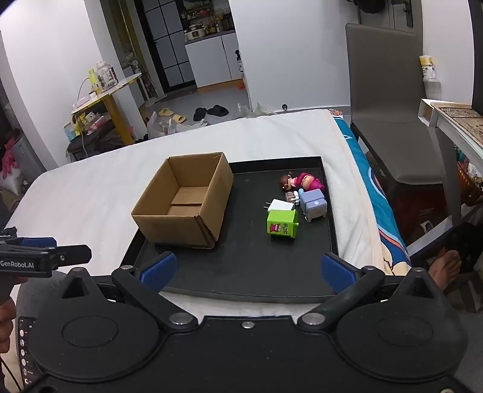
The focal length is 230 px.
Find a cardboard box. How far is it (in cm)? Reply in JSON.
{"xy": [180, 209], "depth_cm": 50.9}
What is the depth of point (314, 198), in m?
0.417
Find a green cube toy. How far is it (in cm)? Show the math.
Pixel: (282, 223)
Edge pixels: (267, 224), (298, 224)
Apparent size = 298 - 267 = 31 px
True size ≈ 5.5 cm
Distance = focal length · true size / apparent size = 230 · 5.5 / 31 = 40.8 cm
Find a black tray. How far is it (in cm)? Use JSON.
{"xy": [250, 265], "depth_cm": 38.7}
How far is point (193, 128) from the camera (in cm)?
186.8
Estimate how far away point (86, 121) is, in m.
1.404
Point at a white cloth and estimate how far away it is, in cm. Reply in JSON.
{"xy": [83, 202], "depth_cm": 66.1}
